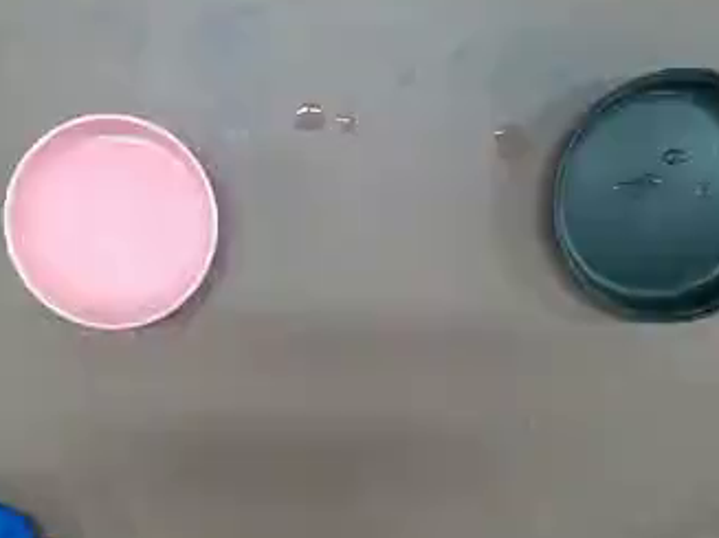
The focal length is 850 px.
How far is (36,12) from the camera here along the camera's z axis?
0.548 m

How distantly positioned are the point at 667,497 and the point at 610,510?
0.138 feet

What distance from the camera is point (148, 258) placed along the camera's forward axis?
0.559 metres

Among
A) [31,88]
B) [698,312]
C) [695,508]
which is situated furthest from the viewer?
[695,508]

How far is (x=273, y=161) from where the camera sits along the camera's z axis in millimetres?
579

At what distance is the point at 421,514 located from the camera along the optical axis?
62.4 centimetres

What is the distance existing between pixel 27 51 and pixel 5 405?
24.7cm

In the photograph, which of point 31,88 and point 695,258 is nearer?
point 31,88

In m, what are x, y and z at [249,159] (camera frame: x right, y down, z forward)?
(-0.075, -0.074, 0.577)

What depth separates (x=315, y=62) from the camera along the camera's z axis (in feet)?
1.883

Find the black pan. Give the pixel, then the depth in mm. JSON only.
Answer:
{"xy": [673, 198], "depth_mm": 611}

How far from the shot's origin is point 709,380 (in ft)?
2.082

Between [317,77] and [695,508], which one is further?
[695,508]

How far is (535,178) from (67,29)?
0.330 metres

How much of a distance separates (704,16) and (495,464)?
1.091 ft

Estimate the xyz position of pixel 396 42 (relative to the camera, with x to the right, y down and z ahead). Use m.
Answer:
(0.023, -0.149, 0.579)

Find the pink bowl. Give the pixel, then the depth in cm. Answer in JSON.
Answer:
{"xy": [111, 220], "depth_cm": 55.3}

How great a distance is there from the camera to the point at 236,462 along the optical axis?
603 millimetres

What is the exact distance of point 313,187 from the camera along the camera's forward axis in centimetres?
58.4
